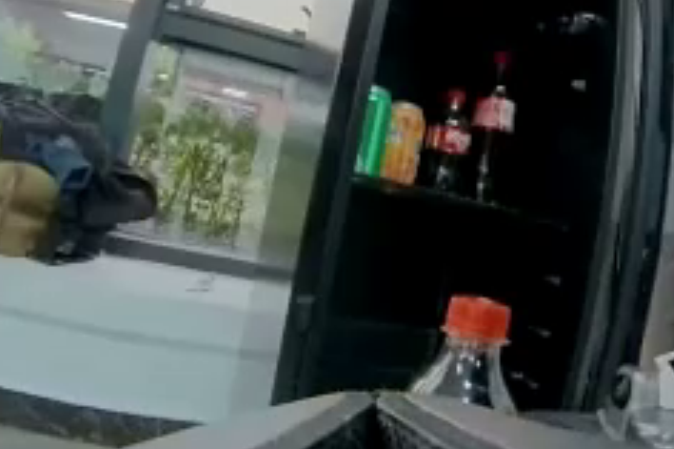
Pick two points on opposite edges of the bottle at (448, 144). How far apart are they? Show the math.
True size ~ 13.9 cm
Endpoints: (448, 92), (448, 193)
Size in pixels = 193 - 92 = 101 px
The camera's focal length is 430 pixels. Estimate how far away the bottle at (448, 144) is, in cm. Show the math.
Distance = focal length * true size / size in pixels = 430 * 13.9 / 101 = 59.2 cm
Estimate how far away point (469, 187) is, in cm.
58.4
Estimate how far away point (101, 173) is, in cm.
85.5
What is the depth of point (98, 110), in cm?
102.7
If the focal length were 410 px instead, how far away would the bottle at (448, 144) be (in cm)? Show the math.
Distance = focal length * true size / size in pixels = 410 * 13.9 / 101 = 56.4 cm
